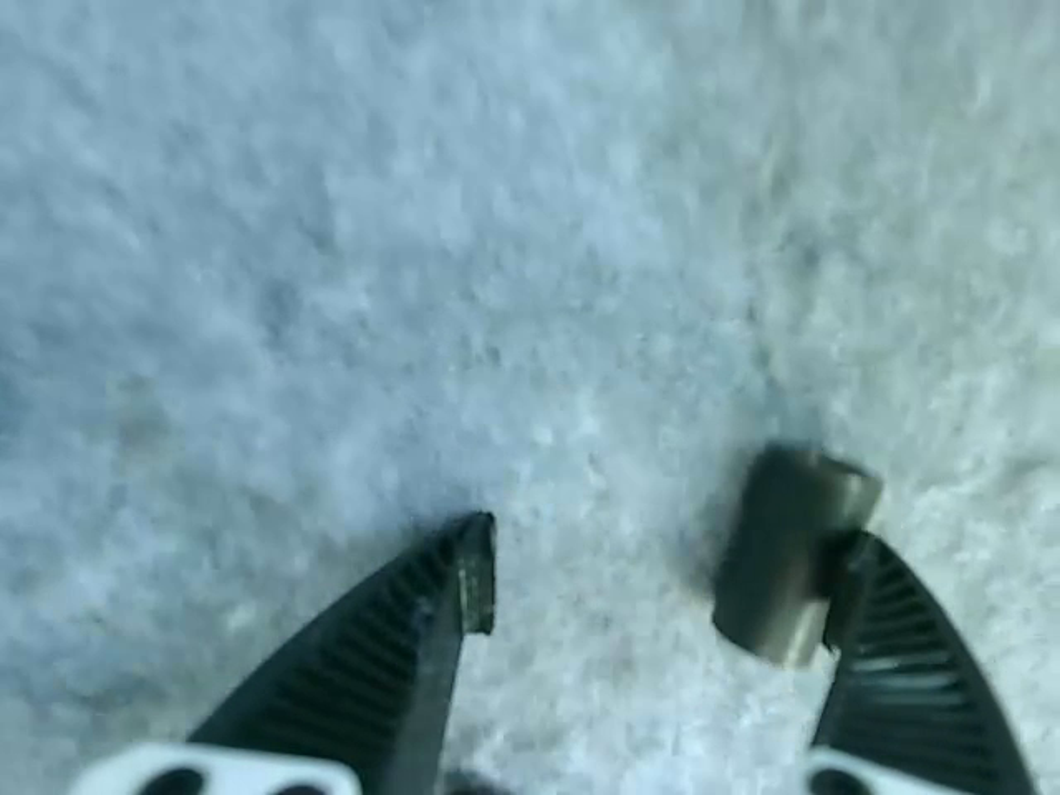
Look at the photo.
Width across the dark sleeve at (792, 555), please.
In reality, the dark sleeve at (792, 555) is 18mm wide.

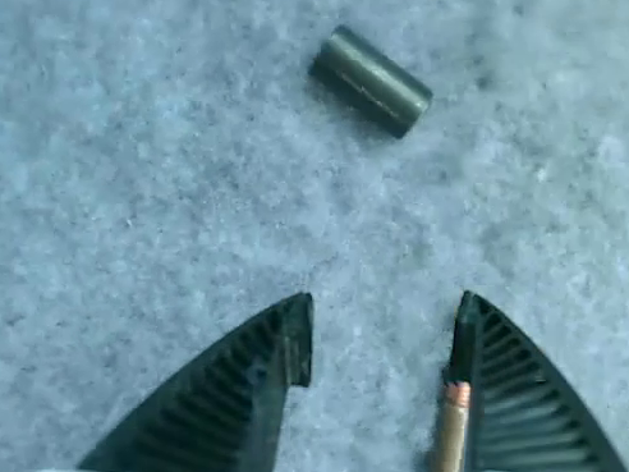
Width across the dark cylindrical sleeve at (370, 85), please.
In reality, the dark cylindrical sleeve at (370, 85) is 17mm wide.

